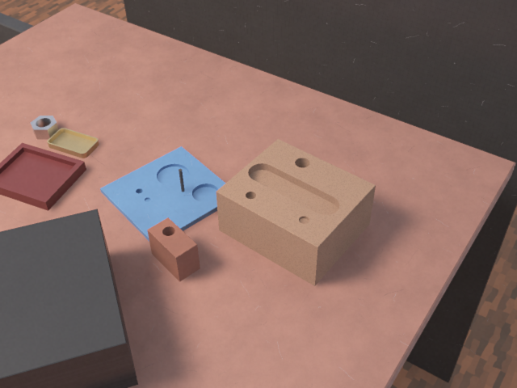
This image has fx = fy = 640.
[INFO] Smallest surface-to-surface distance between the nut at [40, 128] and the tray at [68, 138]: 0.5 centimeters
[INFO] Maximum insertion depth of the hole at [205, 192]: 0.7 centimeters
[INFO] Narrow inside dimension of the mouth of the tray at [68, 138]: 4.0 centimeters
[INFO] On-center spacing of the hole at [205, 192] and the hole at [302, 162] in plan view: 14.2 centimeters
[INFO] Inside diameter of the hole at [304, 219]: 1.4 centimeters
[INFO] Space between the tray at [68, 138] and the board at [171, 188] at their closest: 8.6 centimeters
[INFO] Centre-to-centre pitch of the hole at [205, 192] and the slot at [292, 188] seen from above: 14.1 centimeters
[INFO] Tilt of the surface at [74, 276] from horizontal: 0 deg
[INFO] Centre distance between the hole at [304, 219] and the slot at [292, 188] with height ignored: 6.0 centimeters
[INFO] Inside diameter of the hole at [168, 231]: 1.7 centimeters
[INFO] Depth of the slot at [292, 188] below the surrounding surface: 1.2 centimeters
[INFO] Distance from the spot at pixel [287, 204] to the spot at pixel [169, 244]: 16.2 centimeters
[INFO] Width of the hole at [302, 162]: 2.1 centimeters
